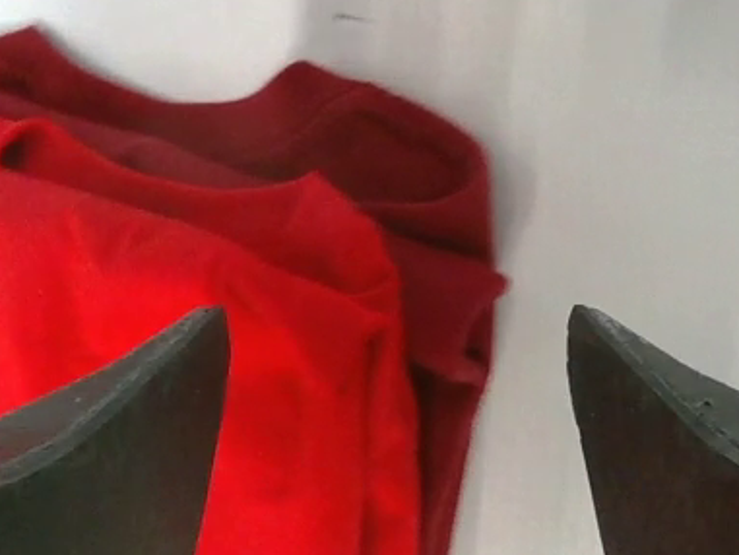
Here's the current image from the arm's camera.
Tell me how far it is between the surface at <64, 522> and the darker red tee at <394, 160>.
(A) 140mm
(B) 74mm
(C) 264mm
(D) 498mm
(A) 140mm
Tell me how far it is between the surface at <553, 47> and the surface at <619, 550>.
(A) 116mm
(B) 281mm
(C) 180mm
(A) 116mm
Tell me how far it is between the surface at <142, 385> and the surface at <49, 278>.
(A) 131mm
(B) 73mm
(A) 131mm
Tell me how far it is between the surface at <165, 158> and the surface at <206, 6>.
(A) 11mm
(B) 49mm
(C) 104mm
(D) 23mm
(B) 49mm
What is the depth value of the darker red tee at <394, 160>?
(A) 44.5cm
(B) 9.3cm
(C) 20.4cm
(C) 20.4cm
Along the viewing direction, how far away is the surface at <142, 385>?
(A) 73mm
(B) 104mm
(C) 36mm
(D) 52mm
(B) 104mm
